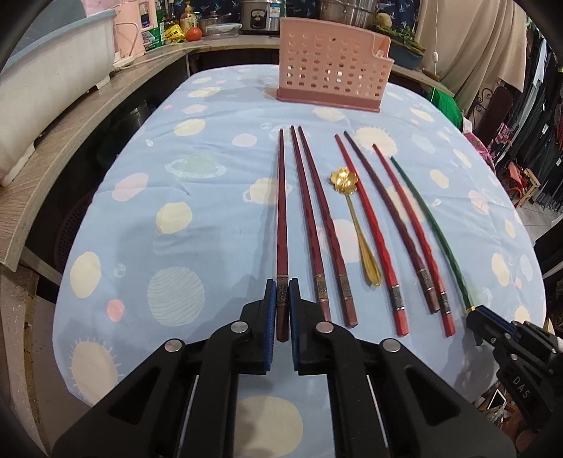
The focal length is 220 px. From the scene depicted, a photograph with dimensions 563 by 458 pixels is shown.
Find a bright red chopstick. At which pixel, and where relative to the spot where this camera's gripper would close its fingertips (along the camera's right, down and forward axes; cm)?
(379, 240), offset (8.3, -2.5, 4.0)

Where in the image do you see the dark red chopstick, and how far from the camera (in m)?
[282, 211], 0.183 m

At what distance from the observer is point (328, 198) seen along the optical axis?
197 mm

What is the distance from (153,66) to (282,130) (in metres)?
0.34

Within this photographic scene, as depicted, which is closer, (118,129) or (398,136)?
(398,136)

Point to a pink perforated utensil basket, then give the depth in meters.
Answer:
(331, 67), 0.255 meters

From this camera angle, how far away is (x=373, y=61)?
23.8cm

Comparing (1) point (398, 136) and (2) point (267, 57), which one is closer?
(1) point (398, 136)

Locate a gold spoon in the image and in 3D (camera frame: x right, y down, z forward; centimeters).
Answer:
(355,218), at (6.6, -0.8, 18.6)

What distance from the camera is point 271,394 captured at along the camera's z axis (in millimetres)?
108

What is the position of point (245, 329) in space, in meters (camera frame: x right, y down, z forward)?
(-0.013, 0.037, 0.072)

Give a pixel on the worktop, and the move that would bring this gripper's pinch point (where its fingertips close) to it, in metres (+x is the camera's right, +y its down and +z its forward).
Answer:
[148, 197], offset (-0.134, -0.065, 0.055)

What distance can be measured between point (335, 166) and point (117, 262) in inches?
9.28

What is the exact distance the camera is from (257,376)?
0.374ft

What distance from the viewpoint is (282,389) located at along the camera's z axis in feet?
0.36

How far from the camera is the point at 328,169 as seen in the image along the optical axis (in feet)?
0.72

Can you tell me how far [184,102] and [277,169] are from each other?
25.0cm

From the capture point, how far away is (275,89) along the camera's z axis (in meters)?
0.34

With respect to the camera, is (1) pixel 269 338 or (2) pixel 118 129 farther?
(2) pixel 118 129

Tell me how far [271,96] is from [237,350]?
369 millimetres

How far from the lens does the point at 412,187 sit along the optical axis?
8.42 inches

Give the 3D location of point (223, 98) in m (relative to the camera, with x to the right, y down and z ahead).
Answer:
(-0.099, -0.222, 0.312)
